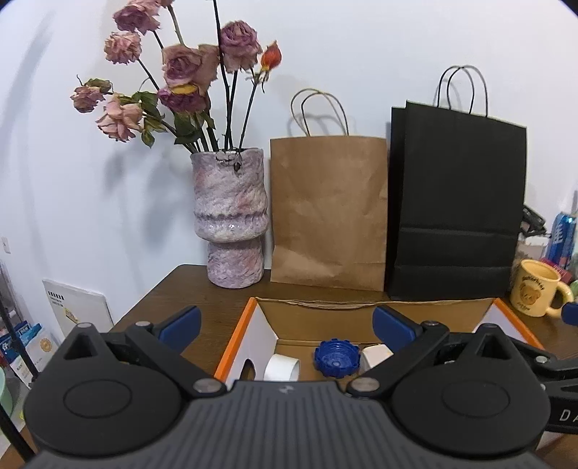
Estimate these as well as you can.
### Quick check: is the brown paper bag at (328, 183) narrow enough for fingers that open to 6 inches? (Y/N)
N

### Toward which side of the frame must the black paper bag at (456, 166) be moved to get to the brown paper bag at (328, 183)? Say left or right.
left

